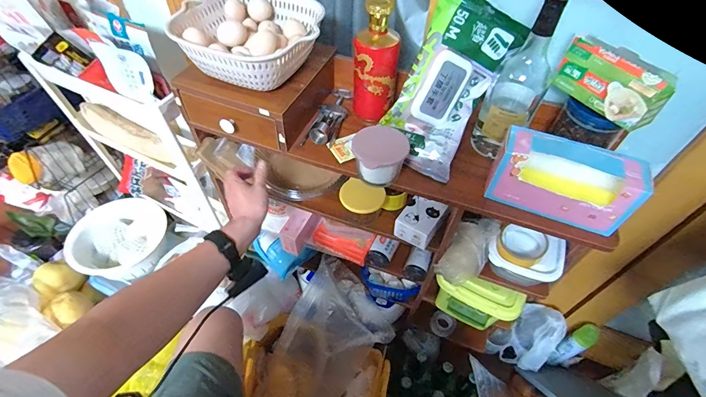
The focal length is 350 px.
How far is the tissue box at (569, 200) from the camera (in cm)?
53.3
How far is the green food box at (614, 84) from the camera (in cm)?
51.6
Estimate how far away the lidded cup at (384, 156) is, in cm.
58.7
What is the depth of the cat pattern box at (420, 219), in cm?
71.0
